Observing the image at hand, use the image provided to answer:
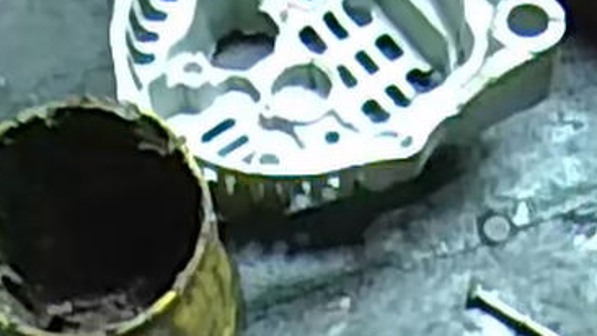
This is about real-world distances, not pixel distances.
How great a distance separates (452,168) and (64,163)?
14.8cm

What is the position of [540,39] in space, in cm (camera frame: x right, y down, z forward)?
(7.9, -4.2, 41.4)

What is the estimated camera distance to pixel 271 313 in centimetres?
46.8

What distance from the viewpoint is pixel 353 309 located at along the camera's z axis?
466mm

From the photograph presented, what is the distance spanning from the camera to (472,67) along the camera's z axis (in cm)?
42.1

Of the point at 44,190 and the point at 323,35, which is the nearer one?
the point at 44,190

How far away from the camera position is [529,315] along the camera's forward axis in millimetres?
459

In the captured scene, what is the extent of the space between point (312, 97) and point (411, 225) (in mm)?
62

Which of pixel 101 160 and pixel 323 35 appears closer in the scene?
pixel 101 160

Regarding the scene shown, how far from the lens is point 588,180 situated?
1.583 feet

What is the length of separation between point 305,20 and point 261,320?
0.122 metres

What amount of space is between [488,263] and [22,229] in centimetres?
17.0

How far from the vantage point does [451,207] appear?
0.482 meters

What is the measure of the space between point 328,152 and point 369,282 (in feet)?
0.167

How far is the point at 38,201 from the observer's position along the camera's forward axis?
44.1 centimetres

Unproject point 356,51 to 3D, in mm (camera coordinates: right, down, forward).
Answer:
(23, -46, 499)

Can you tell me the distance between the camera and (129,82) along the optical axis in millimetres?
442

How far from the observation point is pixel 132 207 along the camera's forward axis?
45.8 centimetres

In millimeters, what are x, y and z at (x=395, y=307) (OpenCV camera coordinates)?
(36, 51, 465)

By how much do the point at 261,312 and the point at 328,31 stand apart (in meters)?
0.116
